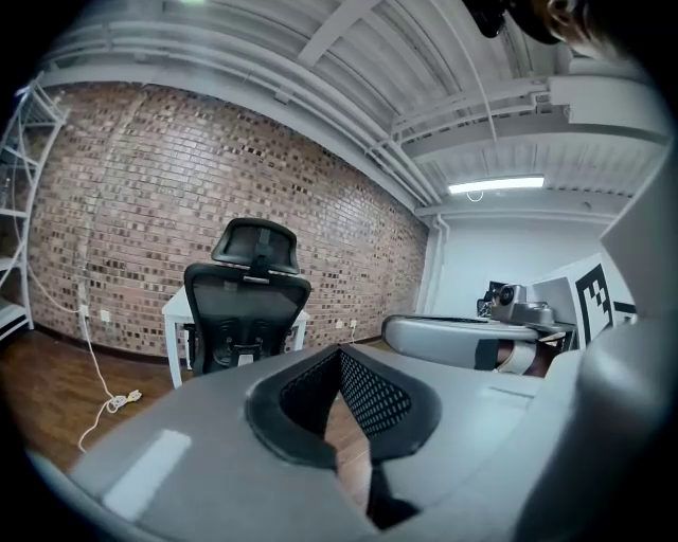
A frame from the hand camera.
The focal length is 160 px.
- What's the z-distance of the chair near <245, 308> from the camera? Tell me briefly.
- Roughly 0.60 meters.
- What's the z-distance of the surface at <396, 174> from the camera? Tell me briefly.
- Roughly 2.08 meters.
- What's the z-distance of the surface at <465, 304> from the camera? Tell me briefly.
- Roughly 2.51 meters.
